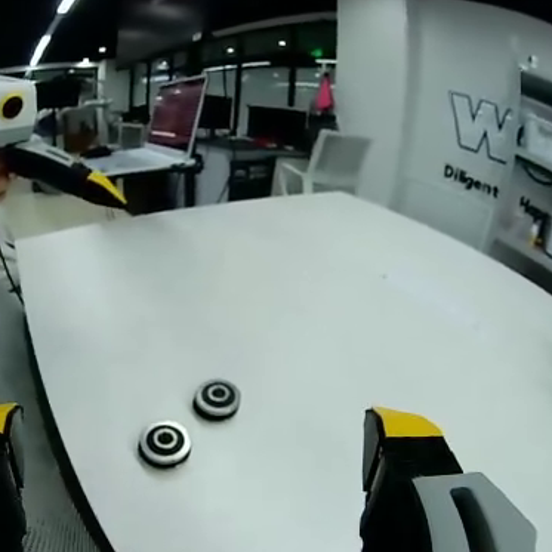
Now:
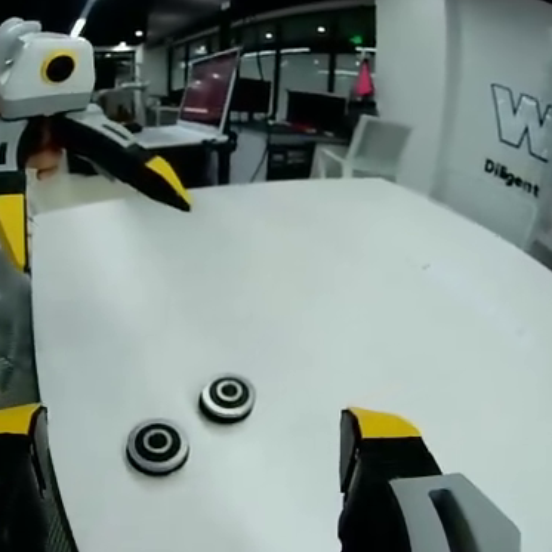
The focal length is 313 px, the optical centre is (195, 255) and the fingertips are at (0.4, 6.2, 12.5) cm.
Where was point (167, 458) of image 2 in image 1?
[174, 452]
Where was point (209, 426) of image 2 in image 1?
[203, 424]
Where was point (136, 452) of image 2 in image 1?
[148, 448]
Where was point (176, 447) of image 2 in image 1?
[181, 443]
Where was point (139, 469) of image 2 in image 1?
[150, 463]
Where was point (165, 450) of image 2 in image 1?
[171, 446]
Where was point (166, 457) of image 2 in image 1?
[173, 451]
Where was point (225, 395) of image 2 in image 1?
[215, 397]
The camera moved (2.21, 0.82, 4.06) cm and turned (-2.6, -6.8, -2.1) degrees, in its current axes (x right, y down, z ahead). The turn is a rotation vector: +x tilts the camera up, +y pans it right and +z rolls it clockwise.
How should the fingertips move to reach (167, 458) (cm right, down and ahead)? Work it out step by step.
In image 1: (174, 452)
Lens distortion: noticeable, but triangulation still works here
Corrected for the turn = (174, 452) rotated by (2.6, 6.8, 2.1) degrees = (205, 432)
Parallax in x = 205 - 167 = 38 px
Pixels from centre = 205 - 195 = 10 px
Depth = (focal length * move right - pixels from centre * move ahead) / parallax = (313 * 2.21 - 10 * 4.06) / 38 = (691.73 - 40.6) / 38 = 651.13 / 38 = 17.1 cm
Right of the camera: about -1.8 cm
Down from the camera: about 13.0 cm
Offset = (right, down, depth) - fingertips = (-1.8, 13.0, 17.1) - (0.4, 6.2, 12.5) = (-2.2, 6.8, 4.6) cm
Would the fingertips close on that exact spot? no
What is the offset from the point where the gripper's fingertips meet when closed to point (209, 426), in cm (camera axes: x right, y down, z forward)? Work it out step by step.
In image 1: (203, 424)
Lens distortion: noticeable, but triangulation still works here
Corrected for the turn = (203, 424) rotated by (2.6, 6.8, 2.1) degrees = (234, 408)
Parallax in x = 234 - 209 = 25 px
Pixels from centre = 234 - 195 = 39 px
Depth = (focal length * move right - pixels from centre * move ahead) / parallax = (313 * 2.21 - 39 * 4.06) / 25 = (691.73 - 158.34) / 25 = 533.39 / 25 = 21.3 cm
Right of the camera: about 1.1 cm
Down from the camera: about 13.0 cm
Offset = (right, down, depth) - fingertips = (1.1, 13.0, 21.3) - (0.4, 6.2, 12.5) = (0.7, 6.8, 8.8) cm
Would the fingertips close on that exact spot? no
